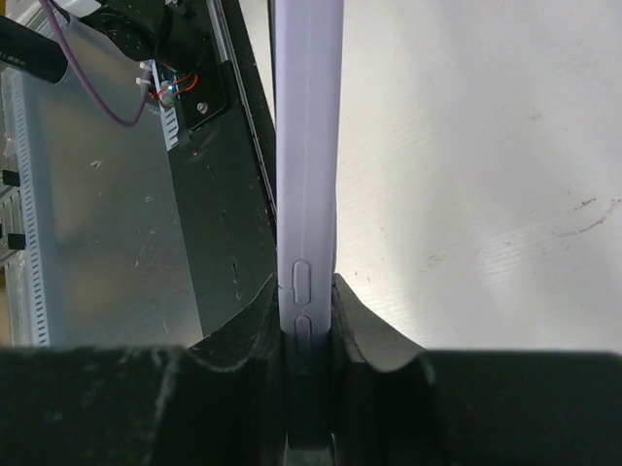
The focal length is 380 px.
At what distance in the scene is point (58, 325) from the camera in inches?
22.98

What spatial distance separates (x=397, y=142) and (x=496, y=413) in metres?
0.34

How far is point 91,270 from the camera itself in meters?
0.55

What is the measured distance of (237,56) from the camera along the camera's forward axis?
45.7cm

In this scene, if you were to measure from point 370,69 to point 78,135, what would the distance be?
493mm

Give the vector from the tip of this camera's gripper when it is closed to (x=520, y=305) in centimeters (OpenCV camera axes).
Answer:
(16.2, 3.6, 14.1)

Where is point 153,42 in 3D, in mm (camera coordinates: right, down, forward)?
(-177, -215, 416)

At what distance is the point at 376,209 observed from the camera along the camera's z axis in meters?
0.35

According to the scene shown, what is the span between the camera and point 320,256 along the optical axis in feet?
0.29

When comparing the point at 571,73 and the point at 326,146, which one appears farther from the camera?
the point at 571,73

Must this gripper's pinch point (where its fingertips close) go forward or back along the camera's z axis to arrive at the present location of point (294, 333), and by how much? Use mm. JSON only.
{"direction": "back", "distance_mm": 56}

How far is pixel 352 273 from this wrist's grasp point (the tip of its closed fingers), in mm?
213

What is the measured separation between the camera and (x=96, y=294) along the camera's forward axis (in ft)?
1.78

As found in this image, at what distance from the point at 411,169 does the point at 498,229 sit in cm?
9.0

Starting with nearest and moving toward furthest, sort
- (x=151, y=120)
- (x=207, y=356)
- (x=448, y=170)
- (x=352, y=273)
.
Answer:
(x=207, y=356) < (x=448, y=170) < (x=352, y=273) < (x=151, y=120)

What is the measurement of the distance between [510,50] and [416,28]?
8.8cm

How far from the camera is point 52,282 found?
23.68 inches

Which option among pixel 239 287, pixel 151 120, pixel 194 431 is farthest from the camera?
pixel 151 120

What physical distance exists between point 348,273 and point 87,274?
41.8 cm

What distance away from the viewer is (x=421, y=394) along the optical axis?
33 mm

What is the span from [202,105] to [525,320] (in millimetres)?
410

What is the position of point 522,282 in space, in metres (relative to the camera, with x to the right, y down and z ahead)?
(0.163, 0.037, 0.291)

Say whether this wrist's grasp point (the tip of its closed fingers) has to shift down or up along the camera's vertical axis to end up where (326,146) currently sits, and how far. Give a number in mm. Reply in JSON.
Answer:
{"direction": "up", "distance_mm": 37}

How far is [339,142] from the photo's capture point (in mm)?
385

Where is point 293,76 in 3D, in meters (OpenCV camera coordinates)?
(-0.004, -0.032, 0.075)

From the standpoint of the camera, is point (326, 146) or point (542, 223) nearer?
point (326, 146)

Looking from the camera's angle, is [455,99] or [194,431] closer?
[194,431]
